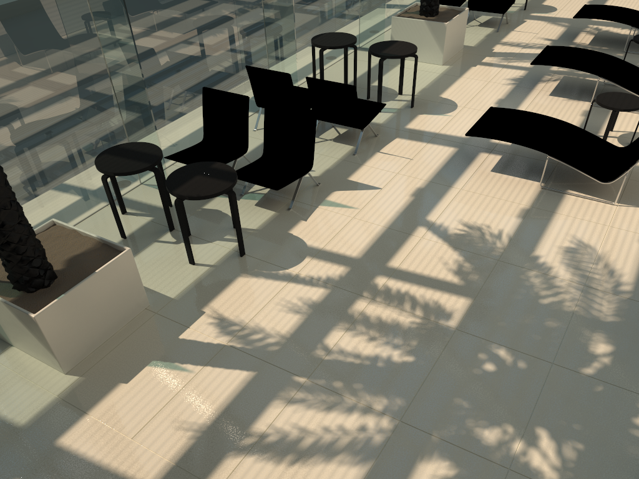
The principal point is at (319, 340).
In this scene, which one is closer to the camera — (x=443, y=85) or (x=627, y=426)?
(x=627, y=426)

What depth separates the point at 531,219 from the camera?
5890 millimetres

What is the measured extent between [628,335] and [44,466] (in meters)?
4.72

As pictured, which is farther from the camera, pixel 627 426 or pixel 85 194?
pixel 85 194

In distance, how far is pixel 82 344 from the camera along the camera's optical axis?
4545 mm

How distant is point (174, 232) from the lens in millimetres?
5939

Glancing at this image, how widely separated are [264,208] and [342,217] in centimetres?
92

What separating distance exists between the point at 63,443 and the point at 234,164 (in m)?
3.93

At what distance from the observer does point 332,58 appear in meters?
9.45

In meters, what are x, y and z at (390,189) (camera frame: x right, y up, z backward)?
(0.84, 1.79, -6.44)

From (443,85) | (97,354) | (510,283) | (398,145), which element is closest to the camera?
(97,354)

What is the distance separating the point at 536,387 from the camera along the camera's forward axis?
4.24 meters

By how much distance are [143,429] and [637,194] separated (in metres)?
5.85

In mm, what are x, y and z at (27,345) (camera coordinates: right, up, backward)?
(-2429, -38, -4531)

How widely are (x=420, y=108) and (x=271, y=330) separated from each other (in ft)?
16.6

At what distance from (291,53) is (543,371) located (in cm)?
589

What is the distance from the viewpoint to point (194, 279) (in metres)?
5.35

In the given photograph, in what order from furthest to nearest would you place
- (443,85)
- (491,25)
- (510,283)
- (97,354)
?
(491,25) → (443,85) → (510,283) → (97,354)

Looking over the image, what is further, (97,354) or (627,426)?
(97,354)

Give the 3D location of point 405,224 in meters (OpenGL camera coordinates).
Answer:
(0.94, 1.27, -5.91)

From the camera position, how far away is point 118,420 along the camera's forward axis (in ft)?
13.6

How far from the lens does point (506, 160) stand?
270 inches

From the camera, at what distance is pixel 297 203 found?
629cm
